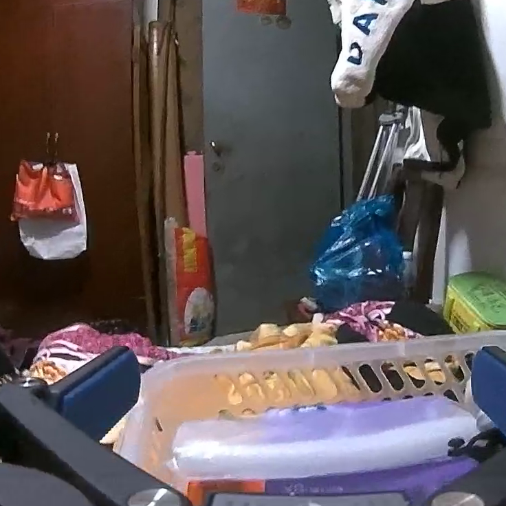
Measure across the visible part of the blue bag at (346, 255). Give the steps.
Real span ≈ 29.8 cm
Edges: (314, 261), (401, 246)
Span in the image = √((401 - 314)² + (261 - 246)²) = 88 px
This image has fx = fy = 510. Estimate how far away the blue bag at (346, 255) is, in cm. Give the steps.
Distance from the camera = focal length × real span / span in the image = 510 × 29.8 / 88 = 172.7 cm
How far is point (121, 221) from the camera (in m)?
2.311
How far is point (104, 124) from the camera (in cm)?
222.6
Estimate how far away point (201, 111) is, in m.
2.632
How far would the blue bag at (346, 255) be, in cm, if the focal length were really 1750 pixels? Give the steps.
Distance from the camera = focal length × real span / span in the image = 1750 × 29.8 / 88 = 592.6 cm
